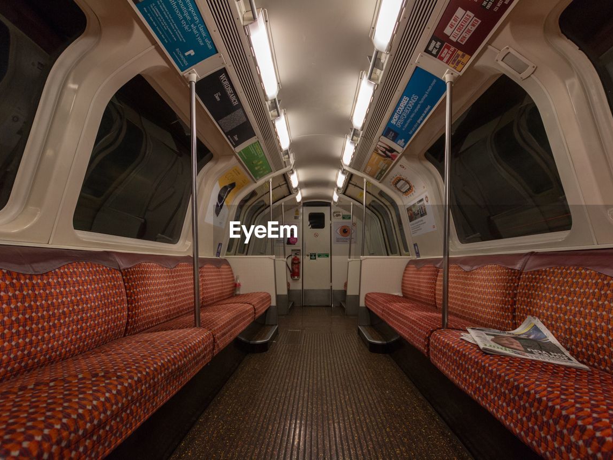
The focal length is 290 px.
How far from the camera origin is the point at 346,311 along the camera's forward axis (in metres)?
5.92

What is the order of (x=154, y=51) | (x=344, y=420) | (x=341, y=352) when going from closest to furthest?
(x=344, y=420) < (x=154, y=51) < (x=341, y=352)

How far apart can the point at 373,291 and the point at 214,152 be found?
326cm

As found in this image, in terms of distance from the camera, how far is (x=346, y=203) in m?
8.24

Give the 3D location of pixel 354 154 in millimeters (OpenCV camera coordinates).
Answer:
(840, -1293, 4867)

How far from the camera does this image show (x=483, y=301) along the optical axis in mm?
2309

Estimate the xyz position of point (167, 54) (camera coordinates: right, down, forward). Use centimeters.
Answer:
(-106, -135, 223)

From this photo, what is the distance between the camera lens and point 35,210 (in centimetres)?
185

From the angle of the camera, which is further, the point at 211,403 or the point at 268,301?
the point at 268,301

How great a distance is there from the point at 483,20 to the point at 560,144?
3.29 ft

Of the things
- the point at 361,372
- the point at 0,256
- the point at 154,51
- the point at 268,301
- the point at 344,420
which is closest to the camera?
the point at 0,256

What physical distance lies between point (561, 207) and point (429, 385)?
1686 mm

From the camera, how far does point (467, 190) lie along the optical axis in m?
3.55

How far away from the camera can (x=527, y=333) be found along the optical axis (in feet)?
5.46

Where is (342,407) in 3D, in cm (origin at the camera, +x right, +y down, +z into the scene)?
(25, 124, 199)

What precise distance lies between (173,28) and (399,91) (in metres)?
2.10

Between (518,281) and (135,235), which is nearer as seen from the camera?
(518,281)

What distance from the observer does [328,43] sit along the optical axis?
272 centimetres

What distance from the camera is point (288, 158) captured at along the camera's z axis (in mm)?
5293

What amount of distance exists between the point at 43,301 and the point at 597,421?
2191mm

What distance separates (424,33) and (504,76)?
83cm

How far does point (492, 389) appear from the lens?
1.21 meters

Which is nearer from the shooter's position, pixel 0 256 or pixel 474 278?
pixel 0 256
